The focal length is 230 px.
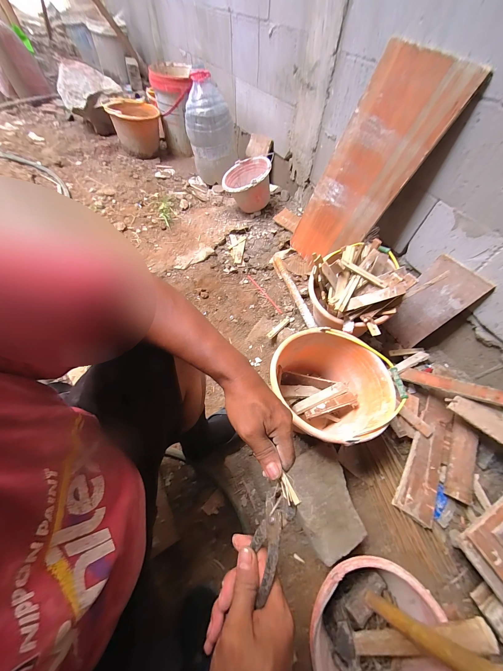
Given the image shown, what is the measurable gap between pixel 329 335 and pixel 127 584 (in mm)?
599

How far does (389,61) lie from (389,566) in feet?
4.129

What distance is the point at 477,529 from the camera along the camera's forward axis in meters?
0.516

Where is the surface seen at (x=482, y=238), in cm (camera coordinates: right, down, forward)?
(64.0, -26.9, 63.0)

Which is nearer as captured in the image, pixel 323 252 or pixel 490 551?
pixel 490 551

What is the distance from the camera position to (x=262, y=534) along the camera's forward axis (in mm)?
239

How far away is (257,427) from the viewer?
9.85 inches

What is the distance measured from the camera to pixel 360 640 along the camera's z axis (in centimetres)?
46.4

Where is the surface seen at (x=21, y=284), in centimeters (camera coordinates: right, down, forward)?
(-23.2, -5.1, 22.9)

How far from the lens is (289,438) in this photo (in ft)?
0.846

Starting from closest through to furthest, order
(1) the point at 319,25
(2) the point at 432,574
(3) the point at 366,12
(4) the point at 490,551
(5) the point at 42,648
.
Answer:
(5) the point at 42,648 → (4) the point at 490,551 → (2) the point at 432,574 → (3) the point at 366,12 → (1) the point at 319,25

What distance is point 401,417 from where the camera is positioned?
0.735m

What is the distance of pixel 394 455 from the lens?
2.288 ft

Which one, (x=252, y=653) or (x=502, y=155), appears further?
(x=502, y=155)

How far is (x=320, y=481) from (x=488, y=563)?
1.223 ft

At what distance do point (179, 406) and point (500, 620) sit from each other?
2.693 ft

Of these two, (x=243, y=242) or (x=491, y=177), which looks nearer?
(x=491, y=177)

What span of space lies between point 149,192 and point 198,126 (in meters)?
0.493

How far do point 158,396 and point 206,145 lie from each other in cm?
146.7

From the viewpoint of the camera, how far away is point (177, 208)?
1.278 m

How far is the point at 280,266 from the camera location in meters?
1.048

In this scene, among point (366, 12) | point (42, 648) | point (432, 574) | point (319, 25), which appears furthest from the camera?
point (319, 25)

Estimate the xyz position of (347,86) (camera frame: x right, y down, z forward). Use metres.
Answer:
(0.341, -0.887, 0.809)
